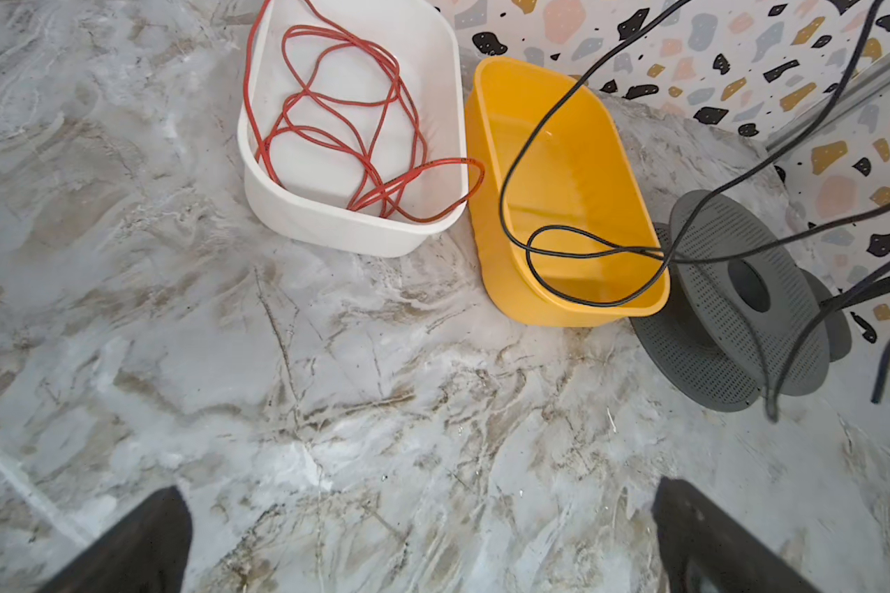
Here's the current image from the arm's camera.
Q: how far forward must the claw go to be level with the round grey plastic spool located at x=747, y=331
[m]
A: 0.272 metres.
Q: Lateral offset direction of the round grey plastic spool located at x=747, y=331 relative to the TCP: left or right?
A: Right.
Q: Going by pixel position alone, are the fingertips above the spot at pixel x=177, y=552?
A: Yes.
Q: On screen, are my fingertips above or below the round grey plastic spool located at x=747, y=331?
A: Below.
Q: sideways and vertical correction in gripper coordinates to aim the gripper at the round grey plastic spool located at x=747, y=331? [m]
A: 0.286 metres right and 0.158 metres down.
